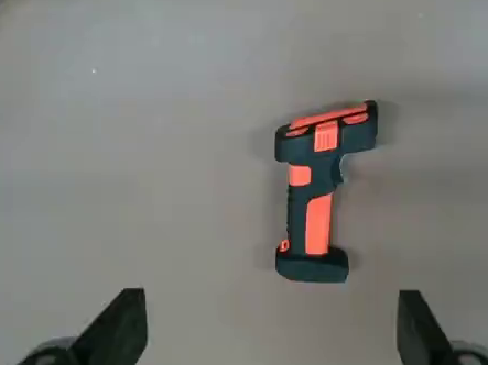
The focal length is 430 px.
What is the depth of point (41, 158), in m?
0.467
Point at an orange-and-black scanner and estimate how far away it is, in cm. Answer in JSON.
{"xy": [313, 143], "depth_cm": 41.1}
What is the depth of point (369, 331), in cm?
49.8
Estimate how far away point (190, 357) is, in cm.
51.2
